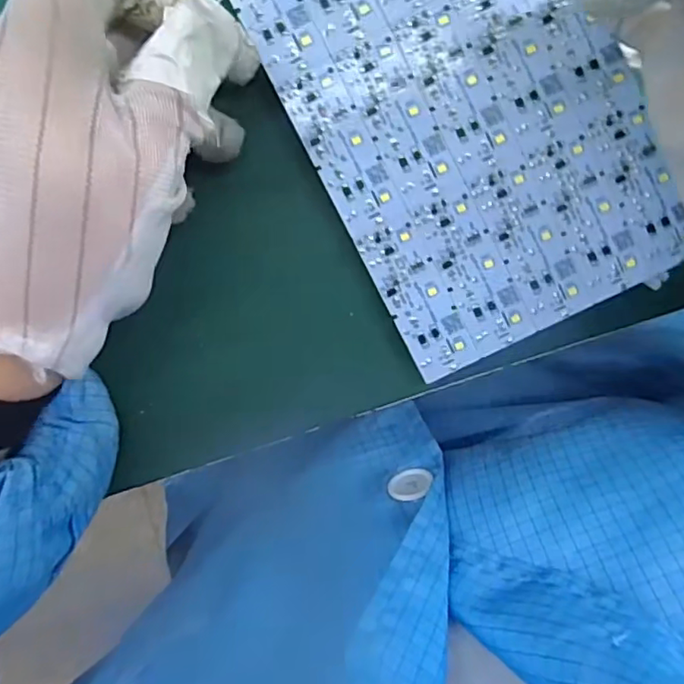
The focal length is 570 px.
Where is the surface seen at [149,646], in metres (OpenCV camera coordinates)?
(-0.069, 0.109, 0.235)

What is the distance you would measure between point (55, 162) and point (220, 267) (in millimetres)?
98

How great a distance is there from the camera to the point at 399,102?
0.202 metres

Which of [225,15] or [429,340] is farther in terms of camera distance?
[429,340]

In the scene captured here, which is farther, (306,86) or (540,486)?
(540,486)

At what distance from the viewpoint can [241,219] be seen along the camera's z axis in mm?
229

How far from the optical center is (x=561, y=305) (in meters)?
0.215

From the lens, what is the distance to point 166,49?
0.494 feet

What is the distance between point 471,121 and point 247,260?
10.4 centimetres

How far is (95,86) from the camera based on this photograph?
14.1 centimetres

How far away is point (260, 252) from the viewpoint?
234 mm

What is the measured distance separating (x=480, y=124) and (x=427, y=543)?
0.154 m

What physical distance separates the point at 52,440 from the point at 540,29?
22.1cm

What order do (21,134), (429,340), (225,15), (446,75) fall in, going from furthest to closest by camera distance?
(429,340), (446,75), (225,15), (21,134)

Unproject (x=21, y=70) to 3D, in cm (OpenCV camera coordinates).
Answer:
(-7.5, -6.4, 13.3)

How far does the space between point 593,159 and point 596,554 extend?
13.9 centimetres

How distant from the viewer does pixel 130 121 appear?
0.145 metres

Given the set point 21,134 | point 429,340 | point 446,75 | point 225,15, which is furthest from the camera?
point 429,340

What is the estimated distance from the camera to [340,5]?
0.195 m

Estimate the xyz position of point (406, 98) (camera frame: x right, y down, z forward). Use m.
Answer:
(0.024, -0.091, 0.202)

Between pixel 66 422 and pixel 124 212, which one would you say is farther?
pixel 66 422

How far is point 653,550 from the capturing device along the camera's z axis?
19.0 centimetres

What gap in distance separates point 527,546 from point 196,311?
0.500 feet
